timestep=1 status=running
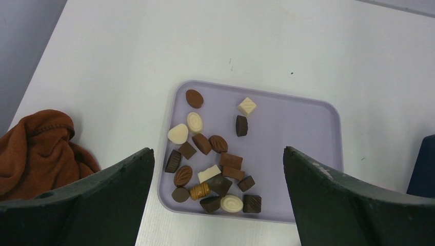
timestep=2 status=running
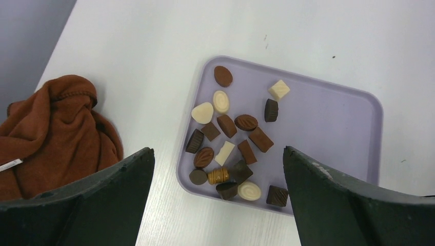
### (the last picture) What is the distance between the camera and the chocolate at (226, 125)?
32.6 cm

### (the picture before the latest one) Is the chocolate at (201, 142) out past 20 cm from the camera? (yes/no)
yes

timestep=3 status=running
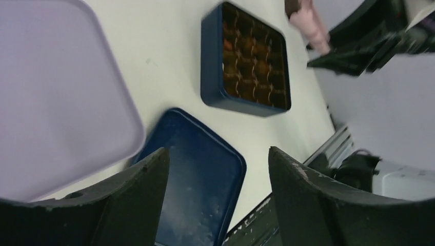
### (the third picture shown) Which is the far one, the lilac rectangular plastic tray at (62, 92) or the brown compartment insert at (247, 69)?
the brown compartment insert

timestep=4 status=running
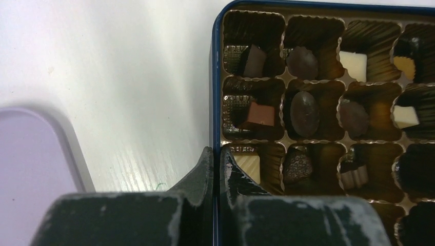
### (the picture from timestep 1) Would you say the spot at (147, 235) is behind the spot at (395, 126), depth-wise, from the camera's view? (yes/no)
no

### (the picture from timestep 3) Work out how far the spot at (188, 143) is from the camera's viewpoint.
35.1 cm

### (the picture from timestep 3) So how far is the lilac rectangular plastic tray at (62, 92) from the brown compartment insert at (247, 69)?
29.2 cm

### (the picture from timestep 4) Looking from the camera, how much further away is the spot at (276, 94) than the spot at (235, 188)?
7.5 cm

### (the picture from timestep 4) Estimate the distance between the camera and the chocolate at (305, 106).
16.5 cm

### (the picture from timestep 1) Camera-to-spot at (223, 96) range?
40.1 cm

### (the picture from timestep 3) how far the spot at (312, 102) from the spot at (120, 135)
52.2 cm

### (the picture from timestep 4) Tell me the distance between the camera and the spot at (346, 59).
17.0 cm

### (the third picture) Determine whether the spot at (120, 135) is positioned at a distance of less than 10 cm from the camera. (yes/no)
no

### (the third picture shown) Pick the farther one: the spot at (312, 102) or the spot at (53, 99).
the spot at (312, 102)

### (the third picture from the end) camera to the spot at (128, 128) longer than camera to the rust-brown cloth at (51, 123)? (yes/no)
yes

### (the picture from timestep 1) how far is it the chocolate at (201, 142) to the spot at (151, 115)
9.9 cm

